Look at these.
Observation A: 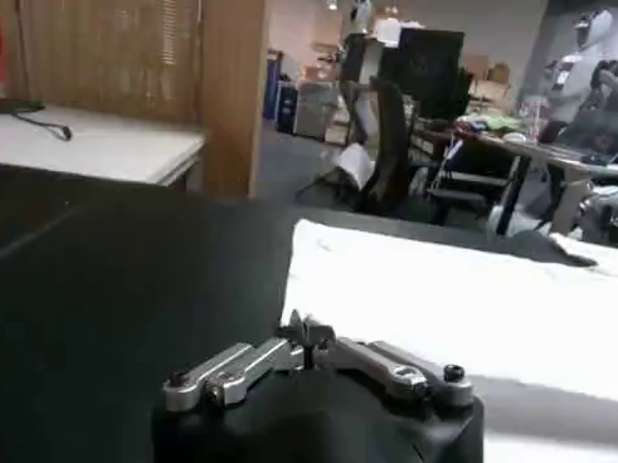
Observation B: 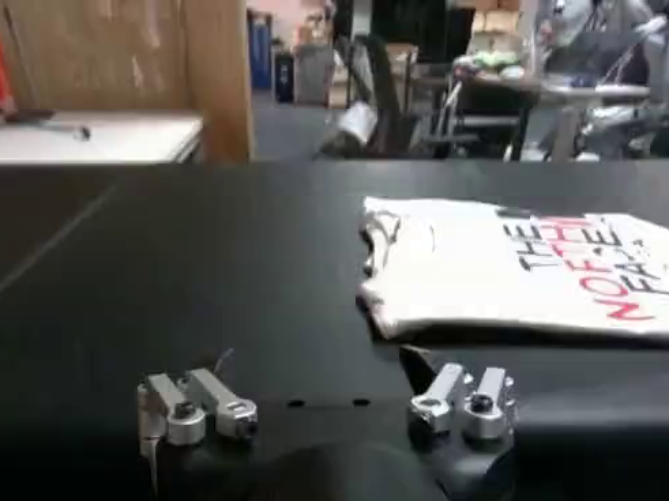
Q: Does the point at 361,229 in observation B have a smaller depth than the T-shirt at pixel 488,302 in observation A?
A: Nope.
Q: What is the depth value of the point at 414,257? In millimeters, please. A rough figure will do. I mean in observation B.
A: 415 millimetres.
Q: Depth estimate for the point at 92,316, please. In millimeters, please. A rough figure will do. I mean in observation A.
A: 284 millimetres.
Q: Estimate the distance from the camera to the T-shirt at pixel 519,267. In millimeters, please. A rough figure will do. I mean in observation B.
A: 406 millimetres.
